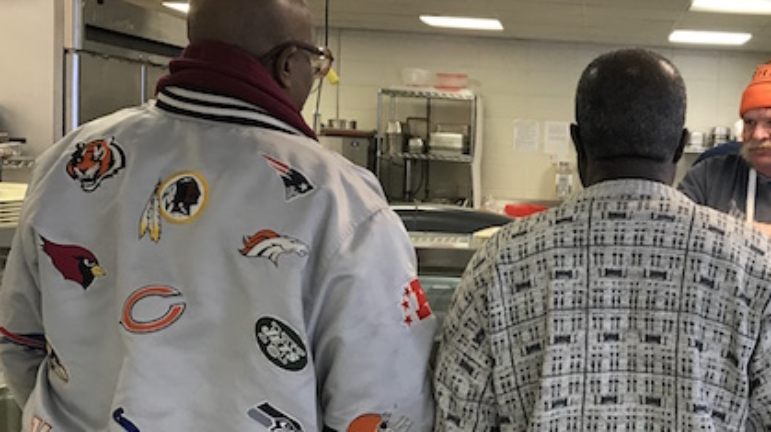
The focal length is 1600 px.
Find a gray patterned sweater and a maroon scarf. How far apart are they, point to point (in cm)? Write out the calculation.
Gray patterned sweater: at (632, 420), depth ≈ 265.6 cm
Maroon scarf: at (232, 79), depth ≈ 262.6 cm
Offset in the image plane ≈ 86.0 cm
Depth offset = 265.6 − 262.6 = 3.0 cm
Straight-line distance = √(offset in the image plane² + depth offset²) = √(86.0² + 3.0²) = 86.1 cm
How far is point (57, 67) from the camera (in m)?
4.856
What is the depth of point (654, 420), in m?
2.653
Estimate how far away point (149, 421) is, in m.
2.588
